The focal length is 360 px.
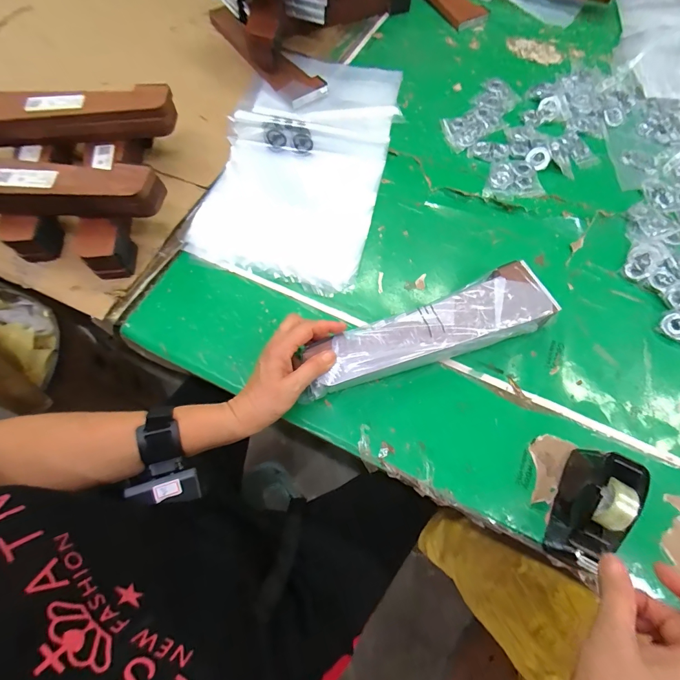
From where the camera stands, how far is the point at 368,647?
2.770 ft

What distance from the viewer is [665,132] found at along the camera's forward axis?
59.1 cm

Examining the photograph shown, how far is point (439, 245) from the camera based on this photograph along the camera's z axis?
20.91 inches

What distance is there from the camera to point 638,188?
0.55 meters

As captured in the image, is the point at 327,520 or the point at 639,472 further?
the point at 327,520

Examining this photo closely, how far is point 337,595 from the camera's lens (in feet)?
1.46

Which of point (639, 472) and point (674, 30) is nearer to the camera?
point (639, 472)

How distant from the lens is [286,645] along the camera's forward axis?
379 millimetres

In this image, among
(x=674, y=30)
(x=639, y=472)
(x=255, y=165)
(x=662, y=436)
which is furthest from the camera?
(x=674, y=30)

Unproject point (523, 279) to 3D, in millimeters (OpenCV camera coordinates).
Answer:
(227, -75, 445)

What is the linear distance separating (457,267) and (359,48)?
54.0 cm

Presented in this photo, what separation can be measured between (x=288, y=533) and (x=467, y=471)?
0.24 meters

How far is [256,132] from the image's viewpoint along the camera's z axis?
598 mm

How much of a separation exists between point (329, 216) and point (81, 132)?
39.0cm

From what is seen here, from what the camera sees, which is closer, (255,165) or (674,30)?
(255,165)

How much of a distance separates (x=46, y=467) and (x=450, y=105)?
779mm

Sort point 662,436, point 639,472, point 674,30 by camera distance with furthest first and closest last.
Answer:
point 674,30 > point 662,436 > point 639,472

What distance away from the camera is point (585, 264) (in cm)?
50.2

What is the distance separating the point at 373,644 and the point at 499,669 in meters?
0.30

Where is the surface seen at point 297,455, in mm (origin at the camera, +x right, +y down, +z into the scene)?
(-123, 329, 1028)

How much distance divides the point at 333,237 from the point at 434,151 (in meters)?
0.25

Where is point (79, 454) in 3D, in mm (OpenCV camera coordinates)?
(-230, 101, 318)

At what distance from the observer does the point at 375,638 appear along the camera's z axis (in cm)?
84.8
